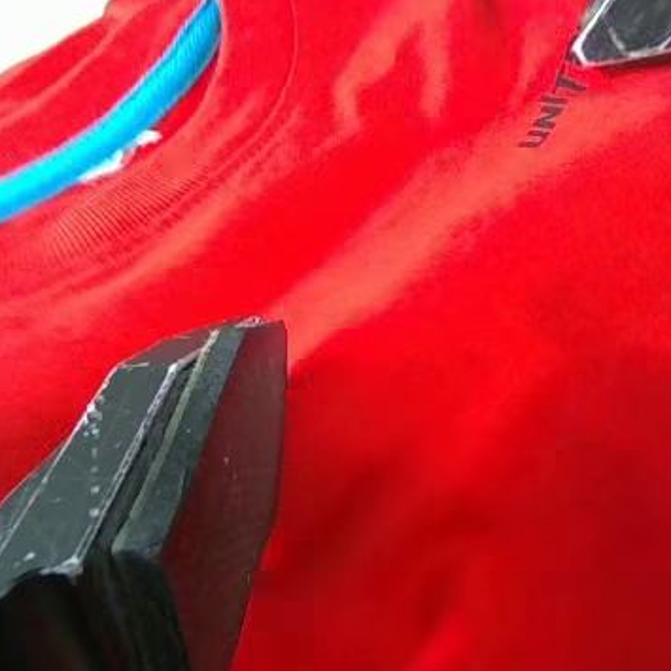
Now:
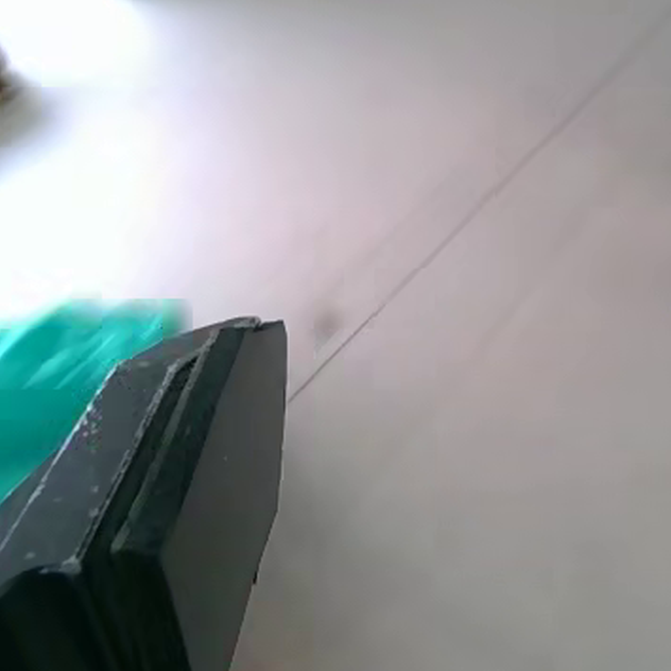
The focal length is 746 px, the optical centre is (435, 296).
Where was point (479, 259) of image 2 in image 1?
hidden
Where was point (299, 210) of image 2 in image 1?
out of view
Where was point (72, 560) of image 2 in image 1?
on the gripper
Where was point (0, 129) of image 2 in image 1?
out of view
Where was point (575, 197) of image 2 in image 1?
hidden
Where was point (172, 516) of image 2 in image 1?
on the gripper
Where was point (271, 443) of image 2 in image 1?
on the gripper
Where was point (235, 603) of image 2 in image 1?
on the gripper
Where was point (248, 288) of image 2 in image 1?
out of view
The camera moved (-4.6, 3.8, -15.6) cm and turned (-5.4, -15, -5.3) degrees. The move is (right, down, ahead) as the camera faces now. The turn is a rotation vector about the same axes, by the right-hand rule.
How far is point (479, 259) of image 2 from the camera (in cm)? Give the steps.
In image 1: hidden, so can't triangulate
Depth: about 26.3 cm
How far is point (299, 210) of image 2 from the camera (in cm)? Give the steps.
In image 1: out of view, so can't triangulate
Depth: about 29.6 cm
